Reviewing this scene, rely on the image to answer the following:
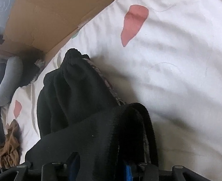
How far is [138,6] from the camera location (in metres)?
0.238

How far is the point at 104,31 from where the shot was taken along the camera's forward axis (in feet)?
0.992

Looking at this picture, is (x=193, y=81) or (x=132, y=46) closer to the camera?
(x=193, y=81)

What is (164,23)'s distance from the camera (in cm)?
19.0

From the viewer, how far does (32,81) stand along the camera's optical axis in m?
0.622

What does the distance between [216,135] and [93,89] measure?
0.154 metres

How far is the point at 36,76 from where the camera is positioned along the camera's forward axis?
63.2 centimetres

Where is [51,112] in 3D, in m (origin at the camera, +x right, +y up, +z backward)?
(-0.109, -0.039, -0.284)

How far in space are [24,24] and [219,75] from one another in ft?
1.898

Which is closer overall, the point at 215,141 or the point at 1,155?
the point at 215,141

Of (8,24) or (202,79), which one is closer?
(202,79)

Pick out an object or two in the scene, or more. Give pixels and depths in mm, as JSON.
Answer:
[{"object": "brown garment", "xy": [2, 153], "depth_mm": 549}, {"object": "grey pillow", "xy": [2, 84], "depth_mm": 614}]

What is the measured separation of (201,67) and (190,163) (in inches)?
3.45

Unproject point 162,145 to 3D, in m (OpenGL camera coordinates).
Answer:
(0.050, -0.051, -0.145)

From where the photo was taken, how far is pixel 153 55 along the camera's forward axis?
0.626ft

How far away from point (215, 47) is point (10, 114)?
75.0 cm

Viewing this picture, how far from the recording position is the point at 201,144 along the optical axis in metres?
0.116

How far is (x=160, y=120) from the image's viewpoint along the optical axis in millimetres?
157
